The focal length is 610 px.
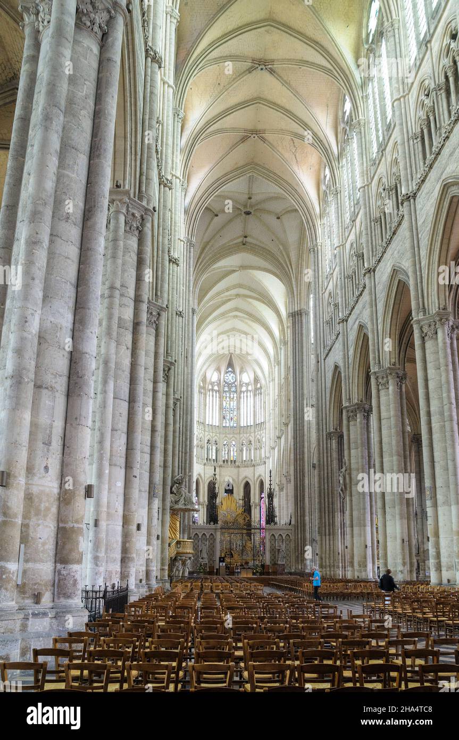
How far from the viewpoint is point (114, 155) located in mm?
17453

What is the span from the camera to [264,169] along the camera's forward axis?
45.2 m

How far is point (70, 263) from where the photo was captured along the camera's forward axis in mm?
10383

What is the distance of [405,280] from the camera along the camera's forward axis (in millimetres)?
25672

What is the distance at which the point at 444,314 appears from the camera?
22.1 m

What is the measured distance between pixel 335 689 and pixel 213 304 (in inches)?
2429

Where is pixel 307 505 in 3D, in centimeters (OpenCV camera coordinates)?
(624, 1081, 4856)

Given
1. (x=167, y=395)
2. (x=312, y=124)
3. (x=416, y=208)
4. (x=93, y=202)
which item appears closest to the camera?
(x=93, y=202)

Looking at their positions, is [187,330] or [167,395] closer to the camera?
[167,395]

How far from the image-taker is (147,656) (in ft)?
17.8

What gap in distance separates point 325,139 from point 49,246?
31859mm

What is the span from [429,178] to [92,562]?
1764cm

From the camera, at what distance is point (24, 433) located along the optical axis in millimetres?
9062

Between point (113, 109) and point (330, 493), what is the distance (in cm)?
3225

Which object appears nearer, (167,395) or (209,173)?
(167,395)

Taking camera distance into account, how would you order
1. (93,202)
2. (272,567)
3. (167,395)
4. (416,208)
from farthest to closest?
(272,567), (167,395), (416,208), (93,202)

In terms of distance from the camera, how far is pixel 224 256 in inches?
2158

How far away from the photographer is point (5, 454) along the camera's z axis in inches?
347

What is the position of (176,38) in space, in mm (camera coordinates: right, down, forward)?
(-2742, -17241, 31672)

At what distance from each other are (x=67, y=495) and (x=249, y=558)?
49554 millimetres

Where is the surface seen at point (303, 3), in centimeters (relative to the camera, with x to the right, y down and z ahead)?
(383, -1883, 3131)

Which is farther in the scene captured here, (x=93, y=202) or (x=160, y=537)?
(x=160, y=537)

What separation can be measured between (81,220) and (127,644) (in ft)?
23.7
